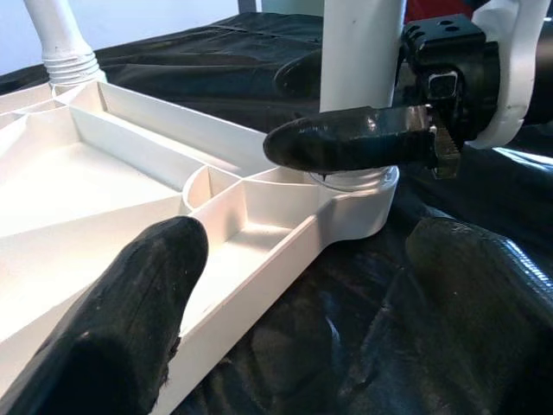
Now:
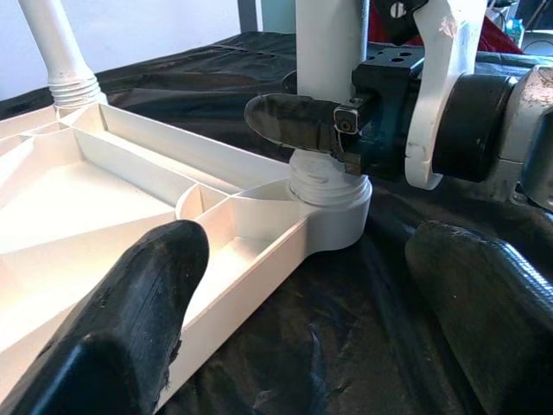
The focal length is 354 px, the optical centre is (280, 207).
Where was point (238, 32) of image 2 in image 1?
[237, 13]
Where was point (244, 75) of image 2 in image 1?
[247, 56]
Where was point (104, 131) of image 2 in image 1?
[104, 111]
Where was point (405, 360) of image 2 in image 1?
[431, 353]
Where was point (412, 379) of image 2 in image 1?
[440, 373]
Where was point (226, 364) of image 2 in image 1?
[241, 357]
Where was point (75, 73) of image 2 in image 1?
[72, 48]
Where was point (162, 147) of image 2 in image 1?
[163, 128]
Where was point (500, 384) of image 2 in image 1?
on the gripper
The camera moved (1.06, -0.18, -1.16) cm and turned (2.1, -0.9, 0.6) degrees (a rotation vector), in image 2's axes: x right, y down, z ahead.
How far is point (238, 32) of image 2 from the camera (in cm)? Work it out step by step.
Match in image 1: (237, 13)
Lens distortion: small
Without the rotation = (237, 13) rotated by (-2.1, 0.9, -0.6) degrees = (241, 30)
Disparity in x = 241 - 238 = 3 px, too small to triangulate
Depth ~ 83.5 cm
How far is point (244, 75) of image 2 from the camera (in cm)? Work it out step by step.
Match in image 1: (247, 56)
Lens distortion: small
Without the rotation = (247, 56) rotated by (-2.1, 0.9, -0.6) degrees = (252, 72)
Disparity in x = 252 - 244 = 8 px, too small to triangulate
Depth ~ 50.9 cm
